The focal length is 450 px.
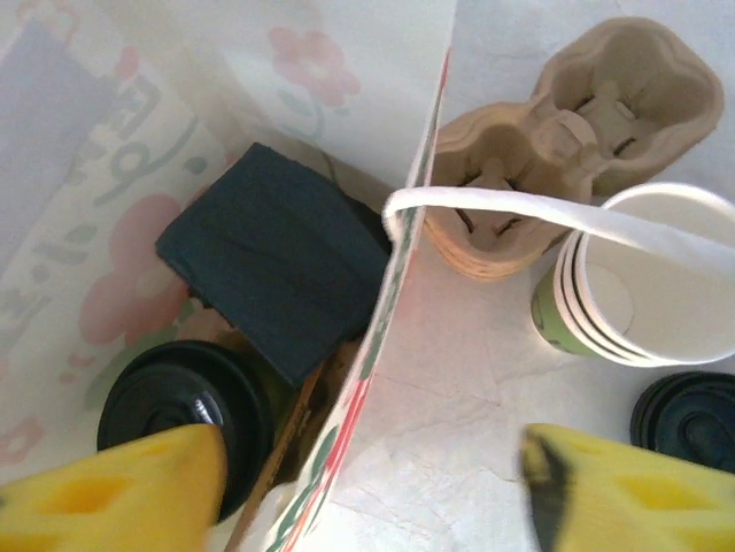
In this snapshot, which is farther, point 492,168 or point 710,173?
point 710,173

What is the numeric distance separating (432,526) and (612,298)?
0.678ft

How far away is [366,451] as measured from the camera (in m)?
0.342

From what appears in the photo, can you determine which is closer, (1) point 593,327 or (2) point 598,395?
(1) point 593,327

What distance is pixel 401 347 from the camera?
0.356 meters

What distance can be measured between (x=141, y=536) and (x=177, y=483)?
11 millimetres

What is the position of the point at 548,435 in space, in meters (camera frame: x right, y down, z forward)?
(0.034, 0.029, 0.082)

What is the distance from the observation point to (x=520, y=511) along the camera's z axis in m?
0.323

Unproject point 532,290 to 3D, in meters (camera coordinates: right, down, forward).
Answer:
(0.134, 0.010, 0.356)

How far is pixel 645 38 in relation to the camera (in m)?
0.307

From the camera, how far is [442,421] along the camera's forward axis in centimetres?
34.2

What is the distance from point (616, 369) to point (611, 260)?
0.307 feet

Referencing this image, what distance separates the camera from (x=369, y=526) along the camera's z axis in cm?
33.1

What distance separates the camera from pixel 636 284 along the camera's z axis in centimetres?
29.1

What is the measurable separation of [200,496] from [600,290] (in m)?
0.301

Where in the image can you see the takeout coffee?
[185, 407]

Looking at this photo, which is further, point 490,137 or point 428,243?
point 428,243

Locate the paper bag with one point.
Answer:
(231, 104)

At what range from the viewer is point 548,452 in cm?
8.1
